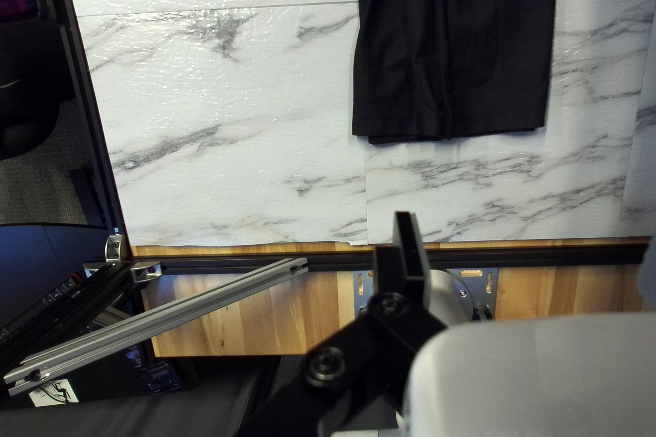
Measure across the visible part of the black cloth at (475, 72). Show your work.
True span ≈ 20.8 cm
Endpoints: (353, 72), (549, 72)
Span in the image = 549 − 353 = 196 px
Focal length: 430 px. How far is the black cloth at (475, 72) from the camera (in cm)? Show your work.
Distance = focal length × true span / span in the image = 430 × 20.8 / 196 = 45.6 cm
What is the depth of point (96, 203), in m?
1.425
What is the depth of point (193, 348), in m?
0.611
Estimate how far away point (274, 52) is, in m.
0.469
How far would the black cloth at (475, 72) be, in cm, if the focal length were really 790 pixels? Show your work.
Distance = focal length × true span / span in the image = 790 × 20.8 / 196 = 83.8 cm
